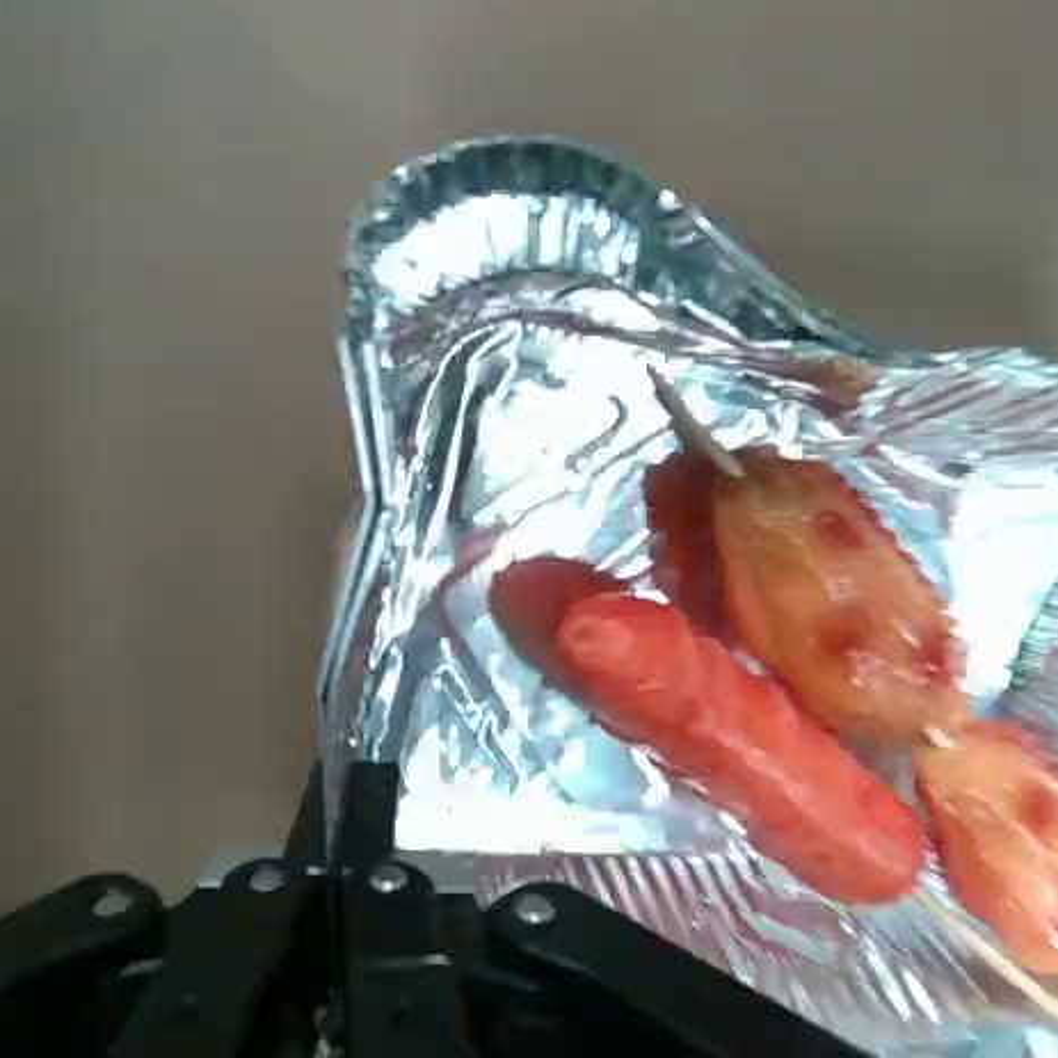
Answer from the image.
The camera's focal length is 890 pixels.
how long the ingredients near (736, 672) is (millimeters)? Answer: 79 mm
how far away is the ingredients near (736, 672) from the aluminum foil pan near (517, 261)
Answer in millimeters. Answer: 86 mm
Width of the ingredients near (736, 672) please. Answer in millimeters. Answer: 24 mm
